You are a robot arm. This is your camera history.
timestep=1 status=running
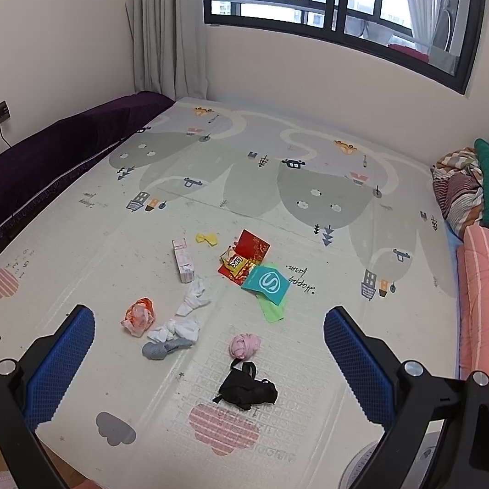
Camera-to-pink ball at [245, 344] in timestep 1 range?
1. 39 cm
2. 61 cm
2
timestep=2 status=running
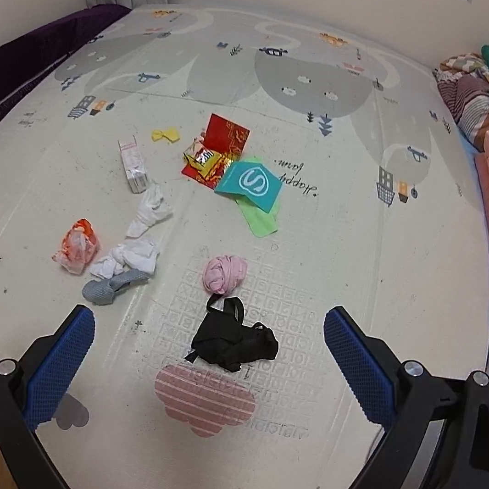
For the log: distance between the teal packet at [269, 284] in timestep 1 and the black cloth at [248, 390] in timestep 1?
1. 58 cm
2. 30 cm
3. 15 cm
2
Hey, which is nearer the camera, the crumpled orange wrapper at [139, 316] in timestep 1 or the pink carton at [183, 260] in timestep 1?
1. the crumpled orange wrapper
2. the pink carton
1
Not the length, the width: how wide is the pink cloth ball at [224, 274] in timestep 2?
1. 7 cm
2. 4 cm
1
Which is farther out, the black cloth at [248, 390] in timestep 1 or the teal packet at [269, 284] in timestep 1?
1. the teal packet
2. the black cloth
1
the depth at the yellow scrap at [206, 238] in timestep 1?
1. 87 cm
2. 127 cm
1
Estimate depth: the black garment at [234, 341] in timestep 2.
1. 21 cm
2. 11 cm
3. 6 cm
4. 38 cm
4
